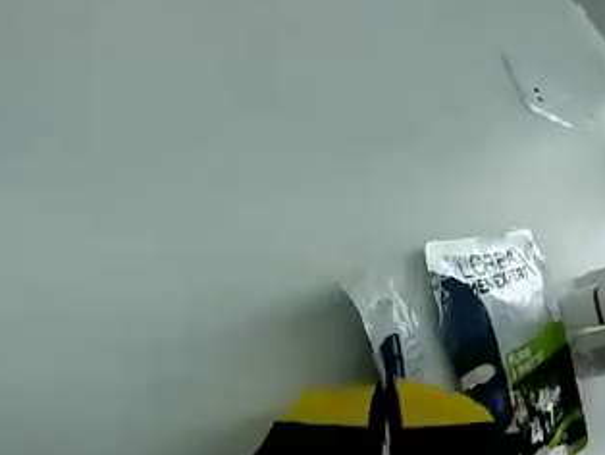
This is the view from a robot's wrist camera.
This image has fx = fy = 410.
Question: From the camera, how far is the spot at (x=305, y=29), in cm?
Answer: 18.3

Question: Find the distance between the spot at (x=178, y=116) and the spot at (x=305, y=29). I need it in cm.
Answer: 8.6

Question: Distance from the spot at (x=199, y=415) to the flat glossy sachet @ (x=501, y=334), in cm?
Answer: 14.5

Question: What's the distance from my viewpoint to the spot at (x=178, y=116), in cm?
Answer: 13.6

